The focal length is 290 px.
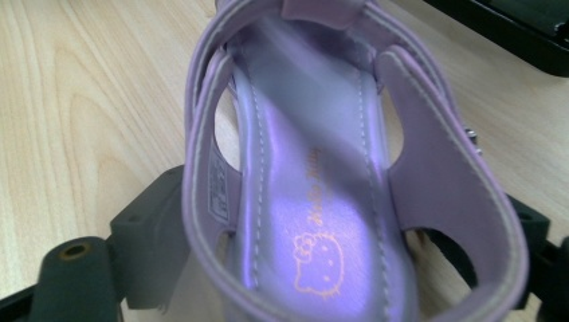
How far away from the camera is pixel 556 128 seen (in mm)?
121

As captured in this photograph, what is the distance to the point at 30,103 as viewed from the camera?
135mm

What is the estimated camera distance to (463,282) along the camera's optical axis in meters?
0.091

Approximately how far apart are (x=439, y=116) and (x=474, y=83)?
92 mm

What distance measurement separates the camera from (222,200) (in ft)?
0.251

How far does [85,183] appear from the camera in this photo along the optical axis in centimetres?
11.4

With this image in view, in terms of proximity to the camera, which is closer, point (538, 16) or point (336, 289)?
point (336, 289)

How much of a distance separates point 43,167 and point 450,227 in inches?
5.73

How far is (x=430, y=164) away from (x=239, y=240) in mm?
54

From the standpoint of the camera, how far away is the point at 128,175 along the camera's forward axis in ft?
0.378

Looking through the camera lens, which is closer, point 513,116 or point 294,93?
point 294,93

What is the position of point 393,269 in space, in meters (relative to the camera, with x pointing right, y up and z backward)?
(0.029, -0.029, -0.078)

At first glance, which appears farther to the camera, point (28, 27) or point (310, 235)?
point (28, 27)

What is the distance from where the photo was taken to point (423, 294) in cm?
8.4

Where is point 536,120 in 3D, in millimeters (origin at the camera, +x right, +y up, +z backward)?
(107, 17, -123)

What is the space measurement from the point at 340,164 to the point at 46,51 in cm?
16.7

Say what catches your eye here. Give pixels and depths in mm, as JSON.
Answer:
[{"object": "purple sandal", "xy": [322, 187], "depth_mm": 88}]

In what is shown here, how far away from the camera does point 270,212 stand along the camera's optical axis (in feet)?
0.281
